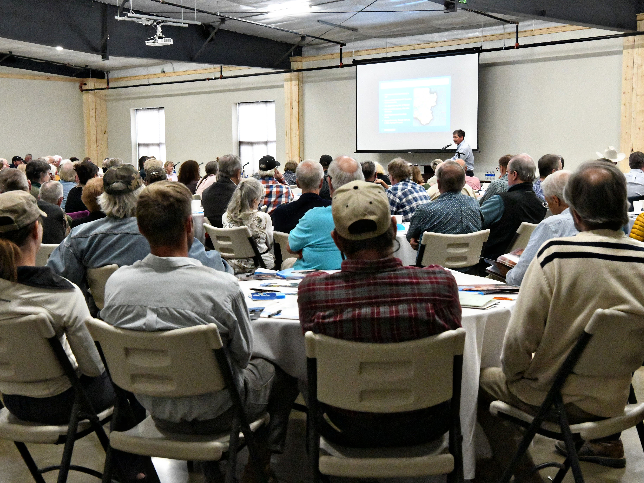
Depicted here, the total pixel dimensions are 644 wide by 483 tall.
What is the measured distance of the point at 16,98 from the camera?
17.0 m

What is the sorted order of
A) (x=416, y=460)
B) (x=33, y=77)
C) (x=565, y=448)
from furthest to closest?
(x=33, y=77) > (x=565, y=448) > (x=416, y=460)

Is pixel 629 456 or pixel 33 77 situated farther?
pixel 33 77

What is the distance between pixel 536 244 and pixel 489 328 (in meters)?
0.88

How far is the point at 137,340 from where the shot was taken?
1830 mm

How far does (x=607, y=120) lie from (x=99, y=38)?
8.27 meters

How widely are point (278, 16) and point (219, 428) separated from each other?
9.56 meters

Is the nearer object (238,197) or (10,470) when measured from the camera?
(10,470)

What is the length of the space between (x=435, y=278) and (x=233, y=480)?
2.75 ft

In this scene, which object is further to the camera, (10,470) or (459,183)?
(459,183)

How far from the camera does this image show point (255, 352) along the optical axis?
2.37 m

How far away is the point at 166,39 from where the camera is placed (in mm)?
9455

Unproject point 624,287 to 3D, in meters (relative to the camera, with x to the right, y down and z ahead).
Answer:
(0.90, 0.14, 1.89)

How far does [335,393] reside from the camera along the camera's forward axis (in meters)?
1.82

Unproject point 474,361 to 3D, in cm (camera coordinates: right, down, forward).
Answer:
(54, 43, 227)

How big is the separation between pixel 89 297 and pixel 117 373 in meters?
1.43

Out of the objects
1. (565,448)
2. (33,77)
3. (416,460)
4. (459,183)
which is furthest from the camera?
(33,77)

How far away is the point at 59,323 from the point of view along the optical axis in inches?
81.3

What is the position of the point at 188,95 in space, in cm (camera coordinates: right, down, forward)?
(-344, -374, 1646)

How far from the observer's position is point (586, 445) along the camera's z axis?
2.71m

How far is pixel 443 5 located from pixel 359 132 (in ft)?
16.0

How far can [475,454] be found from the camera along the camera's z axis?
2536 millimetres

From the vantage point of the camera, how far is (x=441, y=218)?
417cm
